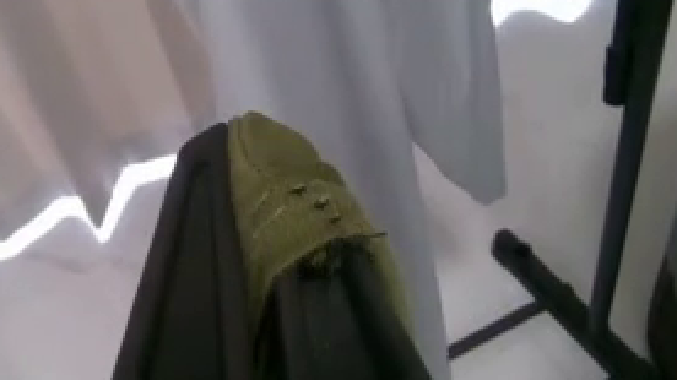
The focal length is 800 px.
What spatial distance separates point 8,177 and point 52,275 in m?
0.191

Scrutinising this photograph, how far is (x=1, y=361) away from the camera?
48.84 inches

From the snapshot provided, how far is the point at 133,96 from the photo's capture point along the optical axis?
1.353m

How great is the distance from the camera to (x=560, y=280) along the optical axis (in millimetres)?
1218

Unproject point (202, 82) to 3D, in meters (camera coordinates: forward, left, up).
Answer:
(1.398, 0.242, 0.192)

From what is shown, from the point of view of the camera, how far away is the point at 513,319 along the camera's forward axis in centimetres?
119.5

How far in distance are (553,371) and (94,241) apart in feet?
2.527

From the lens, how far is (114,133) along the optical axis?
4.534ft

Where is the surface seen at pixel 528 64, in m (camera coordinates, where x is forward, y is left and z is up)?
(1.563, -0.337, 0.232)

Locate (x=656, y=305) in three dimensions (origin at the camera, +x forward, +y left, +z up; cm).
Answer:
(111.4, -39.0, -14.5)

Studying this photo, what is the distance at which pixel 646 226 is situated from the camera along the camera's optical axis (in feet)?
4.213

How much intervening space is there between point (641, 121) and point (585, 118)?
0.619 meters

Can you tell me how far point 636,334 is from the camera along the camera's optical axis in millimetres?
1168

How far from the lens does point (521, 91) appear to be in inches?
59.64

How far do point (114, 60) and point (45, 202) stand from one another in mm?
313

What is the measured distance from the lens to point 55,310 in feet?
4.264
